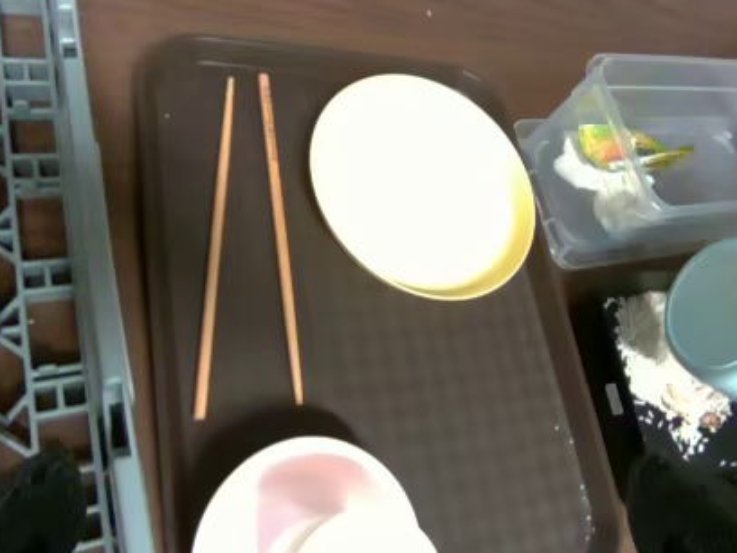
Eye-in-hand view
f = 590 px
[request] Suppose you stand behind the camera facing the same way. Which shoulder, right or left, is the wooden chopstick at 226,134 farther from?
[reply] right
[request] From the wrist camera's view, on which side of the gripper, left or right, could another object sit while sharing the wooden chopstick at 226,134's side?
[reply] left
